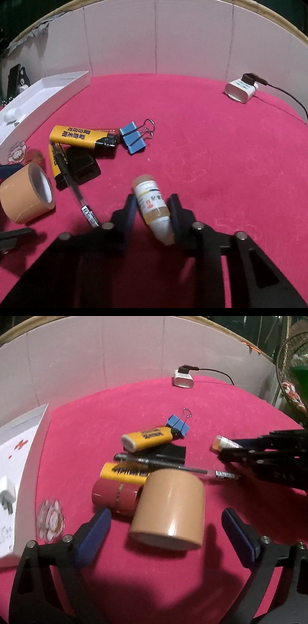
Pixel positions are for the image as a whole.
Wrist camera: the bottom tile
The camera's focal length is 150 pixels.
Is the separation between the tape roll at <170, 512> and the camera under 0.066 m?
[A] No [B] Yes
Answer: [A]
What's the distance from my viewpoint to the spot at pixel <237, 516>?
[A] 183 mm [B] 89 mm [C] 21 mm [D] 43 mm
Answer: [B]
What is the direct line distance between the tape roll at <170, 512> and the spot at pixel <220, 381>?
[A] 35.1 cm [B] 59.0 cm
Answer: [B]
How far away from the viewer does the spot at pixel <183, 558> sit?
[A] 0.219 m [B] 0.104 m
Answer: [B]
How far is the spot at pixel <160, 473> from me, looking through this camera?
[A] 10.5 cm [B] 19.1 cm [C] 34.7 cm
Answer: [A]
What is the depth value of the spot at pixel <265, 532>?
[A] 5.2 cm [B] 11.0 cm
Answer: [B]
